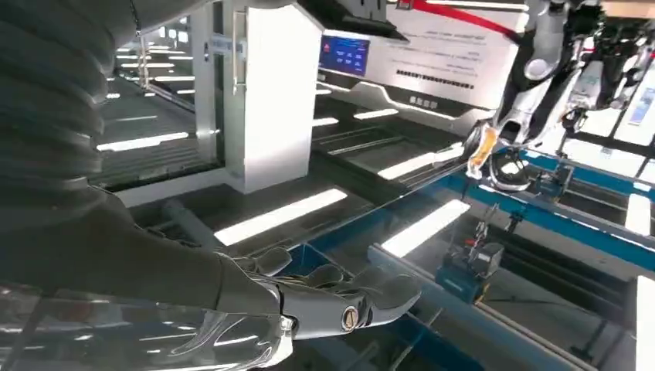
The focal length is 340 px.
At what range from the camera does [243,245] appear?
264.6 cm

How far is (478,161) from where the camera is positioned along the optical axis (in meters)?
1.833

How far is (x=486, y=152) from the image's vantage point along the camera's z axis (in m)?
1.762
